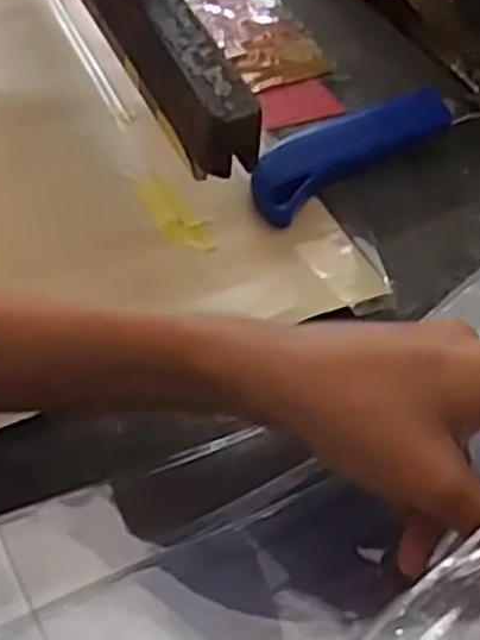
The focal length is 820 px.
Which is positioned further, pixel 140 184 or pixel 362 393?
pixel 140 184

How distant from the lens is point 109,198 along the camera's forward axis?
39.7cm

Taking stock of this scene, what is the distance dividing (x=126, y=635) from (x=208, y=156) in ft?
0.586

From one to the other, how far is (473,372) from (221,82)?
0.501 ft

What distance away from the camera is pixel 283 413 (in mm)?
248

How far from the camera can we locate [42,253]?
39.0 centimetres

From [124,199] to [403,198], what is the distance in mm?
142

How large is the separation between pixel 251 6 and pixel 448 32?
0.135 meters

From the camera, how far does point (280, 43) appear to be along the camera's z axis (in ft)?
1.661

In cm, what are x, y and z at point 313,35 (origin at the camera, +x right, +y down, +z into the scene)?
(4.7, -18.3, 51.5)

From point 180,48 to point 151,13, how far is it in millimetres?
26

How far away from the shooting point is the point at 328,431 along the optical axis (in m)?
0.244

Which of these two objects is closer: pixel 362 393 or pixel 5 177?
pixel 362 393

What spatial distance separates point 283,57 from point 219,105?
0.632 ft

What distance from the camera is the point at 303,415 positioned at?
9.64 inches

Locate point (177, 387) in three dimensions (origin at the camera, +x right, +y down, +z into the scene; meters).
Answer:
(-0.020, 0.022, 0.273)

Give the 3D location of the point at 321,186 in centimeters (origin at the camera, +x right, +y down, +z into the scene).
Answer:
(4.1, -6.7, 40.6)

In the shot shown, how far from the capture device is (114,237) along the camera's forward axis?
385 millimetres

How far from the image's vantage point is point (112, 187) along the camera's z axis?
0.401 m

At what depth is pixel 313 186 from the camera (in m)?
0.402
